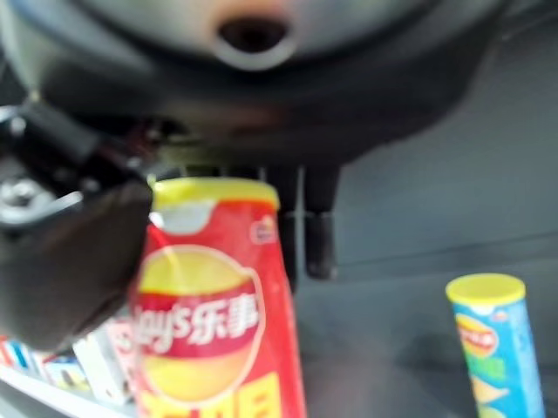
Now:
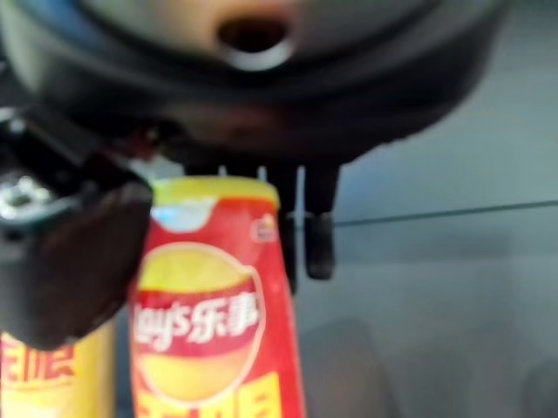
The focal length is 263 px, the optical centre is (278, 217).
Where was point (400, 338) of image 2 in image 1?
[428, 311]
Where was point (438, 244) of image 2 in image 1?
[440, 265]
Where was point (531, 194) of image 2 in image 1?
[487, 238]
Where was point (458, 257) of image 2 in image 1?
[452, 271]
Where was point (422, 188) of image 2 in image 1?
[427, 236]
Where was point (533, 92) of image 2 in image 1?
[485, 178]
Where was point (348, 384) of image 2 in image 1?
[405, 334]
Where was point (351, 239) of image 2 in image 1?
[392, 265]
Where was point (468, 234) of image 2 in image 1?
[456, 260]
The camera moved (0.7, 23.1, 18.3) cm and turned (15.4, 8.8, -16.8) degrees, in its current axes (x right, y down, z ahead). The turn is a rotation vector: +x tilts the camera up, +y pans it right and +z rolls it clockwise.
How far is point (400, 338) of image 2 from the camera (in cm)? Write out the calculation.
Match in image 1: (428, 311)
Lens distortion: small
Without the rotation = (428, 311) rotated by (-15.4, -8.8, 16.8) degrees = (352, 430)
Parallax in y = 430 - 338 = 92 px
Pixels from centre = 430 - 217 = 213 px
Depth = (focal length * move down - pixels from centre * move ahead) / parallax = (263 * 23.1 - 213 * 18.3) / 92 = (6075.3 - 3897.9) / 92 = 2177.4 / 92 = 23.7 cm
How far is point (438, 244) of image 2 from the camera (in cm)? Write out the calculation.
Match in image 1: (440, 265)
Lens distortion: small
Without the rotation = (440, 265) rotated by (-15.4, -8.8, 16.8) degrees = (372, 378)
Parallax in y = 378 - 244 = 134 px
Pixels from centre = 378 - 217 = 161 px
Depth = (focal length * move down - pixels from centre * move ahead) / parallax = (263 * 23.1 - 161 * 18.3) / 134 = (6075.3 - 2946.3) / 134 = 3129 / 134 = 23.4 cm
